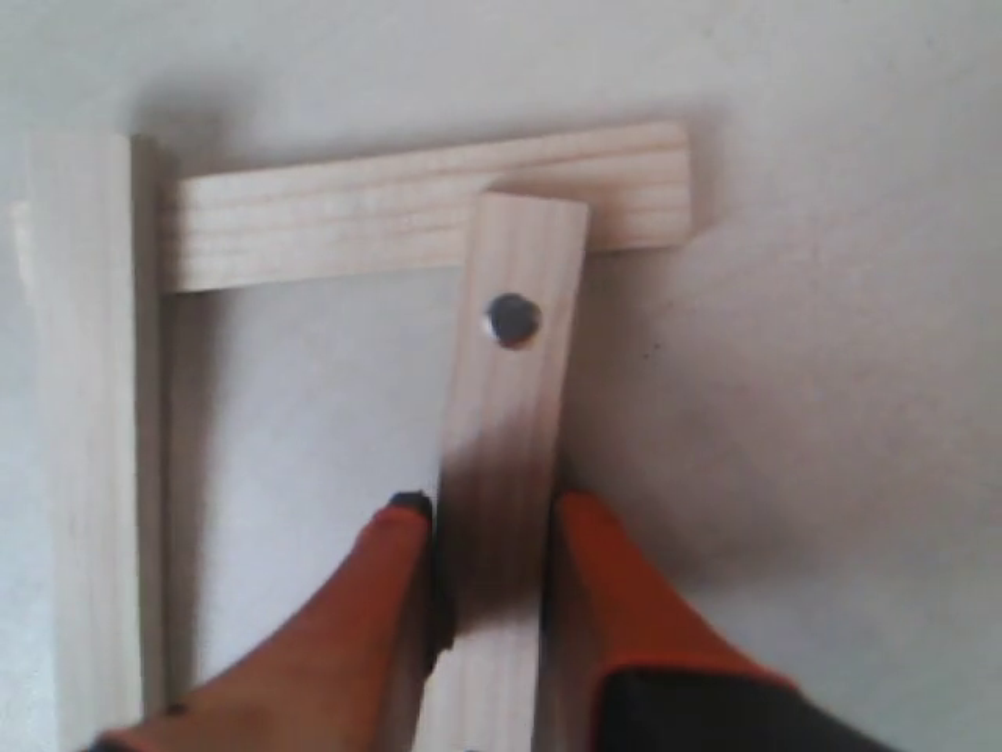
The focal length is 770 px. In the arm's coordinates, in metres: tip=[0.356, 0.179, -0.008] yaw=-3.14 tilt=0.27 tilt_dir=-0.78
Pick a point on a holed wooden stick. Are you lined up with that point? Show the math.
Holed wooden stick: at (511, 390)
Spot straight below the gripper: (495, 549)
Gap right in the image ≈ 0.003 m
Gap up in the image ≈ 0.027 m
Image right, in the arm's axes = (cos(yaw), sin(yaw)) = (cos(-3.14), sin(-3.14)) = (-1.000, -0.002)
Image up, in the arm's axes = (-sin(yaw), cos(yaw)) = (0.002, -1.000)
Move = gap right × image right + gap up × image up = 0.003 × (-1.000, -0.002) + 0.027 × (0.002, -1.000) = (-0.003, -0.027) m
New position = tip + move = (0.356, 0.179) + (-0.003, -0.027) = (0.353, 0.152) m
Distance to move = √((-0.003)² + (-0.027)²) = 0.027 m
Lined up (within 0.02 m)? 0.027 ≥ 0.02, so no
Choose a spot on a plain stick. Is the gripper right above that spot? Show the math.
Plain stick: at (313, 221)
Spot straight below the gripper: (495, 549)
Gap right in the image ≈ -0.030 m
Gap up in the image ≈ 0.049 m
Image right, in the arm's axes = (cos(yaw), sin(yaw)) = (cos(-3.14), sin(-3.14)) = (-1.000, -0.002)
Image up, in the arm's axes = (-sin(yaw), cos(yaw)) = (0.002, -1.000)
Move = gap right × image right + gap up × image up = -0.030 × (-1.000, -0.002) + 0.049 × (0.002, -1.000) = (0.030, -0.049) m
New position = tip + move = (0.356, 0.179) + (0.030, -0.049) = (0.386, 0.130) m
Distance to move = √(0.030² + (-0.049)²) = 0.057 m
Lined up (within 0.02 m)? 0.057 ≥ 0.02, so no
